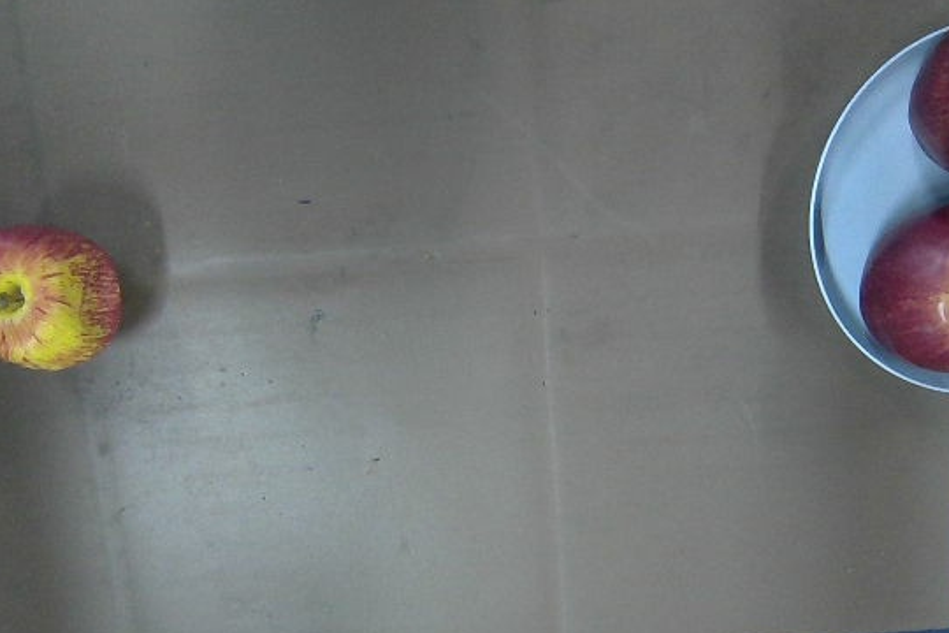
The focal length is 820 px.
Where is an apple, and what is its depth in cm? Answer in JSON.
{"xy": [36, 301], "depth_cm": 37.3}
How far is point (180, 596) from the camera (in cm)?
46.3
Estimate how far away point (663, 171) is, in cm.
42.0
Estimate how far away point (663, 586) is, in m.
0.461
